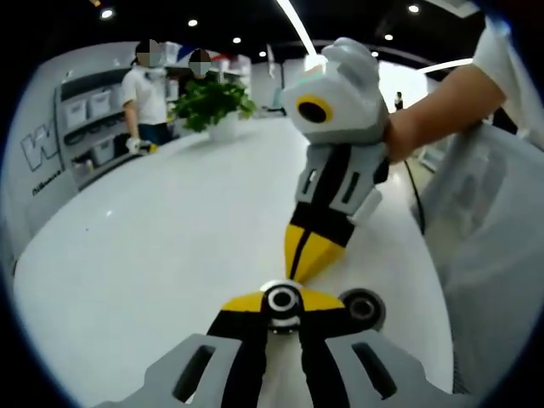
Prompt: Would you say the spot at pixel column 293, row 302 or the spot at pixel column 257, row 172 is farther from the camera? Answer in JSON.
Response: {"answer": "spot at pixel column 257, row 172"}

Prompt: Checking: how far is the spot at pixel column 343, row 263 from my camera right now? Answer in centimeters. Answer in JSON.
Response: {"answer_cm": 16.6}

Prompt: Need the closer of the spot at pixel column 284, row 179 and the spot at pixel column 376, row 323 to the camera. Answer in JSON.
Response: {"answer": "spot at pixel column 376, row 323"}

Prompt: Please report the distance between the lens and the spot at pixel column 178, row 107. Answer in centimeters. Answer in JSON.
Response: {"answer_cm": 58.0}

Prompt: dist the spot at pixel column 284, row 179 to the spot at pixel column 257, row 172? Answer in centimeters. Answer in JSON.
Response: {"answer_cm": 7.4}

